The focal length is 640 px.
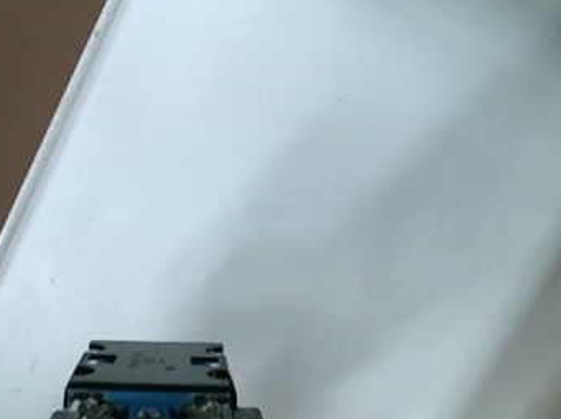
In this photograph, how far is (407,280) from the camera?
35.9 cm

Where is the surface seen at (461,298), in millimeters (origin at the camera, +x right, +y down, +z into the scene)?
(97, 49, 363)

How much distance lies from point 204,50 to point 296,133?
0.214 feet

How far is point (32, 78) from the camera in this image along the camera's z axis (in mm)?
381

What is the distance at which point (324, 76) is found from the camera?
0.34 meters

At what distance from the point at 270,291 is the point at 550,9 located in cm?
19.7

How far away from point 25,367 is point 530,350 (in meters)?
0.28

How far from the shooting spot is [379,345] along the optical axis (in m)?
0.36

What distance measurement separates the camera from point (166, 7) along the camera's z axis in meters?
0.33

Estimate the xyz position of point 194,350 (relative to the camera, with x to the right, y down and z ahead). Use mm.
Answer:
(-20, 32, 144)

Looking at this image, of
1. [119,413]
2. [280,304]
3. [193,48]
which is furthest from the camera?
[280,304]

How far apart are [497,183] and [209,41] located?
169mm

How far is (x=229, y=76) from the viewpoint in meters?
0.33

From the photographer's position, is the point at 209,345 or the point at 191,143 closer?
the point at 209,345

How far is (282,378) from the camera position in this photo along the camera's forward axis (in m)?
0.36

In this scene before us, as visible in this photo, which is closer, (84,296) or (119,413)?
(119,413)

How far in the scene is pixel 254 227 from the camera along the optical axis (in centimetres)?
34.6

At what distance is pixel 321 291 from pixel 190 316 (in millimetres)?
73

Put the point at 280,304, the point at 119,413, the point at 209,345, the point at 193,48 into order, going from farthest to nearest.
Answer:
the point at 280,304 → the point at 193,48 → the point at 209,345 → the point at 119,413

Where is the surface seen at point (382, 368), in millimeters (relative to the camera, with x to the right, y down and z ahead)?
(56, 89, 365)

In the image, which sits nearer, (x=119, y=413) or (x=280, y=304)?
(x=119, y=413)

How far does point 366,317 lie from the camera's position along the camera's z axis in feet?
1.18

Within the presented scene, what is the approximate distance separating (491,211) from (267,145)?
4.88 inches
